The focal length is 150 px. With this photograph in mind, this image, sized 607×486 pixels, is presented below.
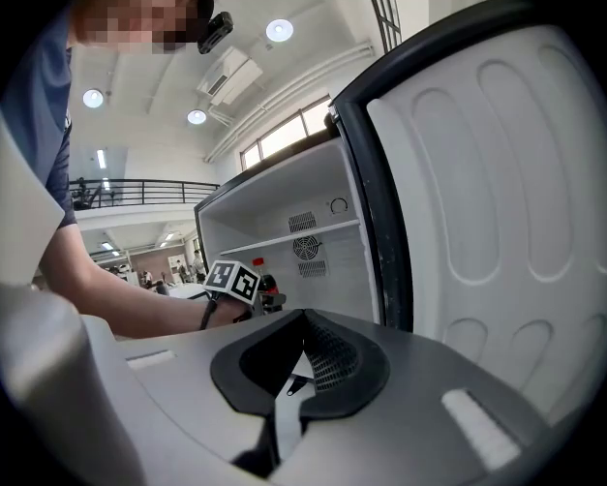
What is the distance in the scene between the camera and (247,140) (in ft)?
12.633

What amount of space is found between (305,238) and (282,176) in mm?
216

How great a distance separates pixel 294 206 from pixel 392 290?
37.3 centimetres

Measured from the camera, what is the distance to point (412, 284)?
98 millimetres

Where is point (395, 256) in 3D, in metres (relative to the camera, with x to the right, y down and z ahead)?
(0.074, 0.011, 0.107)

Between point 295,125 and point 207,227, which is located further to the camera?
point 295,125

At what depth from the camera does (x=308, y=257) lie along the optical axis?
436 mm

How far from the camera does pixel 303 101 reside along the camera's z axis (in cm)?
282.9

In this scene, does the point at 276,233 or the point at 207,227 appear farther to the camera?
the point at 276,233

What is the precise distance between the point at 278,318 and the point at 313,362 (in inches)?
1.73

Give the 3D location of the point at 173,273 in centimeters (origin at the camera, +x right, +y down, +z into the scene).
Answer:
(-493.6, 120.2, 447.5)

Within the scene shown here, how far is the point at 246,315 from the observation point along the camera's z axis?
0.251 m

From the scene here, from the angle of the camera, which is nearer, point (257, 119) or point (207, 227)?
point (207, 227)

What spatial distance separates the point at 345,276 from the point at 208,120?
229.12 inches

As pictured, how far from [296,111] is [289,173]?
451.0cm

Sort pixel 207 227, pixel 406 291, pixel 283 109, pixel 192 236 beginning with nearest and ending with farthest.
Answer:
1. pixel 406 291
2. pixel 207 227
3. pixel 283 109
4. pixel 192 236

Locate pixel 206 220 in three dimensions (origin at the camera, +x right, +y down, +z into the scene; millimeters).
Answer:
(-253, -58, 340)

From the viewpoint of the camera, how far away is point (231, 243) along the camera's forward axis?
404 mm

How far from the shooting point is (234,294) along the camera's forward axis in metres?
0.232

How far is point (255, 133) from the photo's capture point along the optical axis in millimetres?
3621

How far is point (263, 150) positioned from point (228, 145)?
1288 millimetres

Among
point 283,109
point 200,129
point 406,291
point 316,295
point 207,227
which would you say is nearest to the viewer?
point 406,291

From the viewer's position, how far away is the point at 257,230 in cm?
50.0
